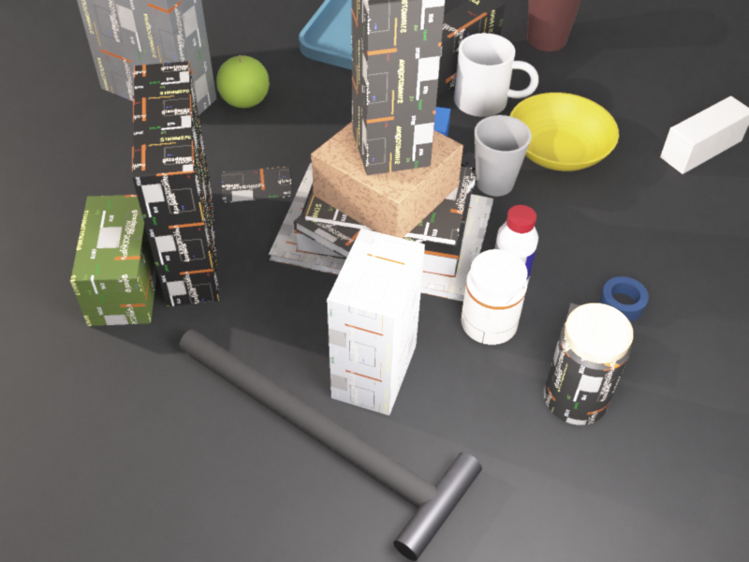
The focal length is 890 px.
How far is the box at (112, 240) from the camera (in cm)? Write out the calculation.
Physical size: about 14.3 cm
Endpoints: (111, 196), (115, 324)
Size in the image = sqrt((115 - 111)^2 + (324 - 196)^2) = 128 px
Distance from the camera = focal length * physical size / size in the image = 890 * 14.3 / 128 = 99.4 cm
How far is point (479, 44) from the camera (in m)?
1.196
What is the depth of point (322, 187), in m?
0.986
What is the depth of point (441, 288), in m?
0.996
